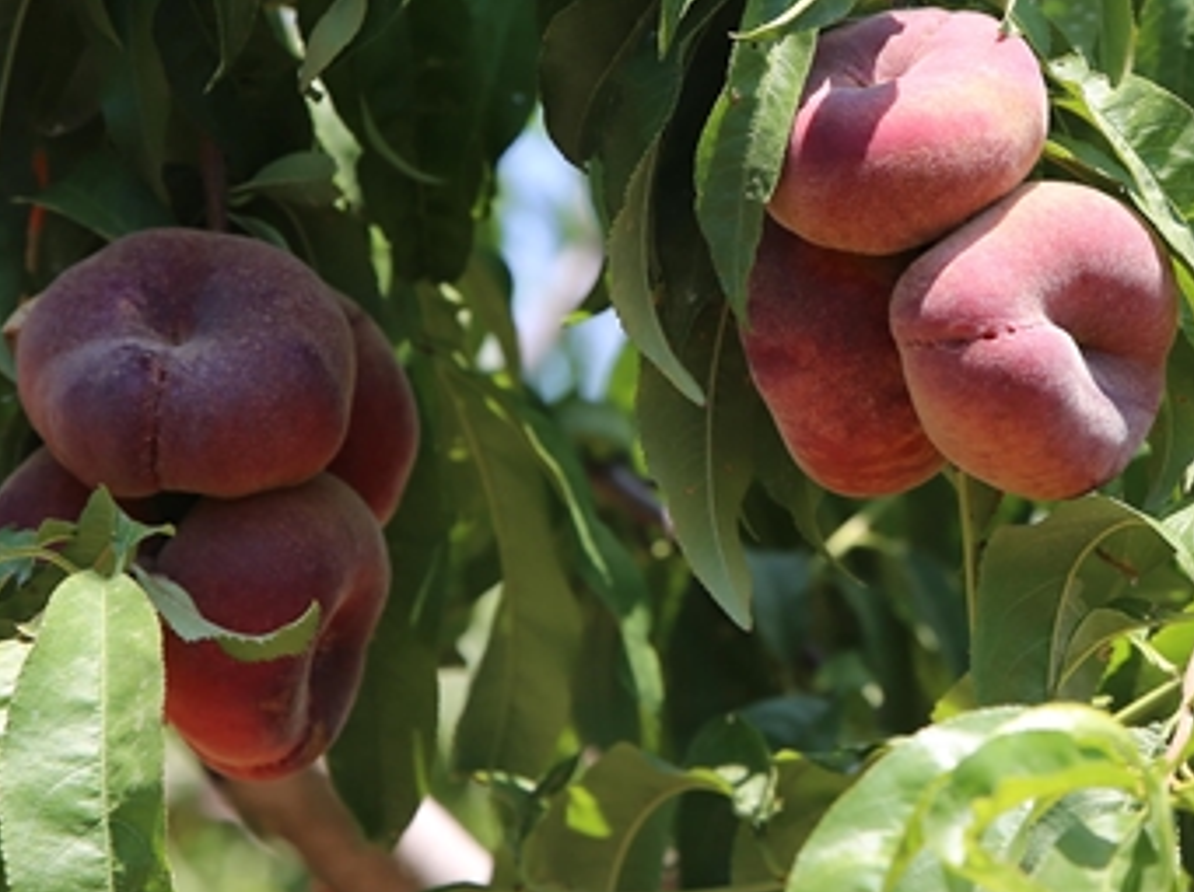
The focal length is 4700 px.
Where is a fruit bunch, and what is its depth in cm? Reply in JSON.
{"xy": [229, 466], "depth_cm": 92.2}
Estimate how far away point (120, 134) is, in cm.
100.3
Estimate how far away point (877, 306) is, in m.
0.866
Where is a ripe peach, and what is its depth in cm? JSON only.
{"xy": [187, 365], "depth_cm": 91.6}
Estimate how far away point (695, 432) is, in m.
0.912
